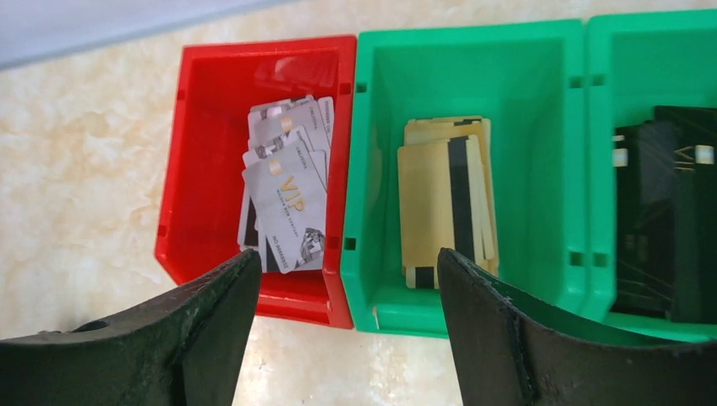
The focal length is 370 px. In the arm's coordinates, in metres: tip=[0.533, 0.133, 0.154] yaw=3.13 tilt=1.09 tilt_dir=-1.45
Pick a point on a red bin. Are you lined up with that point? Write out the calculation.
Red bin: pixel (238, 76)
Spot straight below the gripper: (391, 266)
Error right in the picture ~ -0.094 m
Error up in the picture ~ 0.127 m
Picture right, in the arm's axes = (cos(yaw), sin(yaw)) = (cos(3.13), sin(3.13)) = (-1.000, 0.012)
Picture up, in the arm's axes = (-sin(yaw), cos(yaw)) = (-0.012, -1.000)
Move = error right * picture right + error up * picture up = -0.094 * (-1.000, 0.012) + 0.127 * (-0.012, -1.000) = (0.092, -0.128) m
Target = tip + move = (0.533, 0.133) + (0.092, -0.128) = (0.625, 0.005) m
Distance to move = sqrt(0.092**2 + (-0.128)**2) = 0.158 m
Lined up (within 0.02 m)? 0.158 >= 0.02, so no
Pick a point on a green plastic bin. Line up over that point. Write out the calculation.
Green plastic bin: pixel (501, 72)
Spot straight below the gripper: (391, 266)
Error right in the picture ~ 0.077 m
Error up in the picture ~ 0.115 m
Picture right, in the arm's axes = (cos(yaw), sin(yaw)) = (cos(3.13), sin(3.13)) = (-1.000, 0.012)
Picture up, in the arm's axes = (-sin(yaw), cos(yaw)) = (-0.012, -1.000)
Move = error right * picture right + error up * picture up = 0.077 * (-1.000, 0.012) + 0.115 * (-0.012, -1.000) = (-0.078, -0.114) m
Target = tip + move = (0.533, 0.133) + (-0.078, -0.114) = (0.455, 0.019) m
Distance to move = sqrt((-0.078)**2 + (-0.114)**2) = 0.138 m
Lined up already (within 0.02 m)? 0.138 >= 0.02, so no
